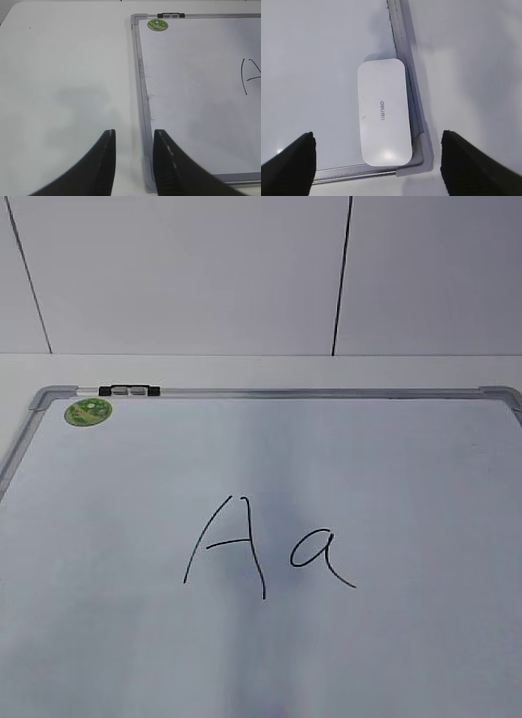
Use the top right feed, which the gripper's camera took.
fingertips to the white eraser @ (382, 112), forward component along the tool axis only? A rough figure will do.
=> 0.14 metres
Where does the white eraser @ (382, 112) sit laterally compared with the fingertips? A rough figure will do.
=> right by 0.01 metres
